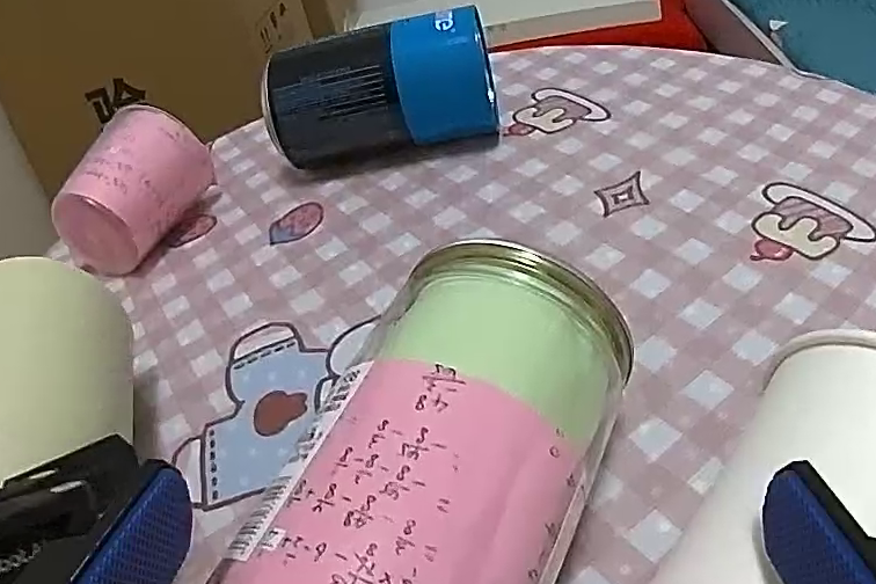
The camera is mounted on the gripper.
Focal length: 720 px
Question: What would you say the width of the dark blue can is (centimeters)? Number only.
Answer: 6

Question: how long the dark blue can is (centimeters)? Number only.
Answer: 11

Question: How far from the camera would you say the small pink cup is (centimeters)? Number only.
Answer: 32

Question: Camera-to-dark blue can range (centimeters)? Number only.
Answer: 32

